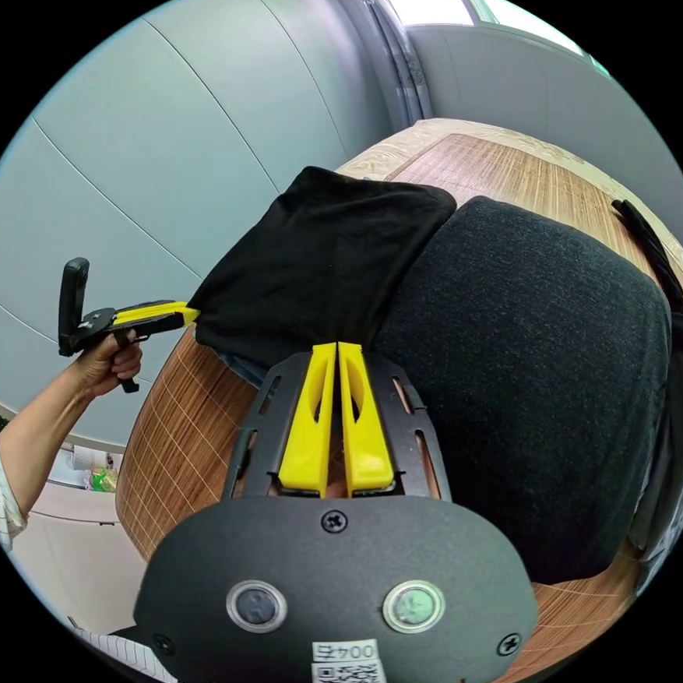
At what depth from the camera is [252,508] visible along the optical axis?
0.142ft

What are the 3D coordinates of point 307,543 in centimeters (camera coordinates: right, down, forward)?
(-0.8, 4.7, 3.7)

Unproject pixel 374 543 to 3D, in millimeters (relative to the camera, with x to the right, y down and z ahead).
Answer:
(8, 47, 37)

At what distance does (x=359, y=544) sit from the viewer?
1.46 inches

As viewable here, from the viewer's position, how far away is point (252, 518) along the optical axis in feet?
0.135

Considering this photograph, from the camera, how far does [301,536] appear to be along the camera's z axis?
0.038m

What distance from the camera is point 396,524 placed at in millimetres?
41

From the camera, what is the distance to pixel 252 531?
3.8 centimetres

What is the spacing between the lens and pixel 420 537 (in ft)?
0.123

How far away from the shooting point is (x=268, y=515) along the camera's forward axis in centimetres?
4.2

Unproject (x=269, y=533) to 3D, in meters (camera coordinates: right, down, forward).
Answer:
(-0.017, 0.047, 0.038)

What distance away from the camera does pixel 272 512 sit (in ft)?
0.141
